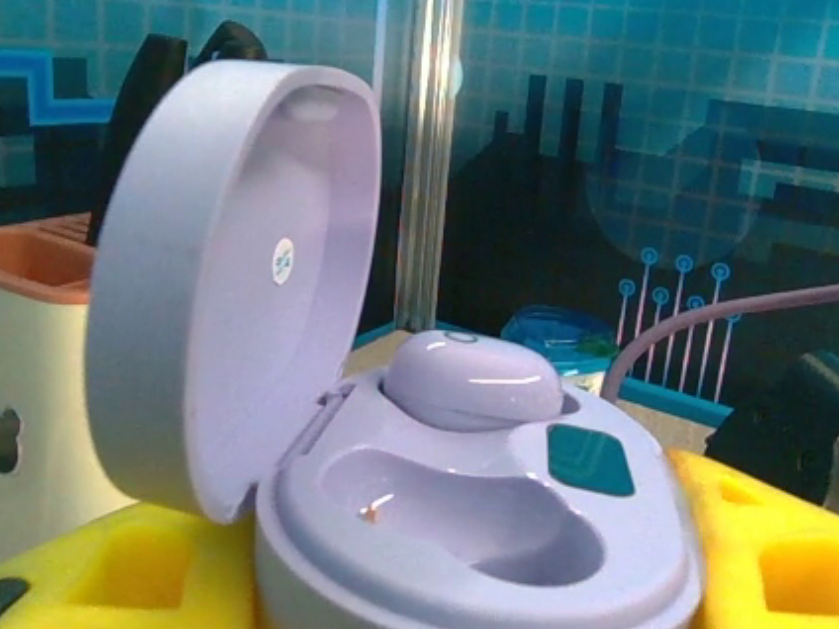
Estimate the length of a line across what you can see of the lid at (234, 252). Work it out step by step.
Physical size ≈ 3.6 cm
Edges: (183, 508), (272, 64)
Size in the image = √((272 - 183)² + (508 - 64)²) = 453 px
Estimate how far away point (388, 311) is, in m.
0.928
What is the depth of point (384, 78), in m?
0.838
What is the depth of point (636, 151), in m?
0.791
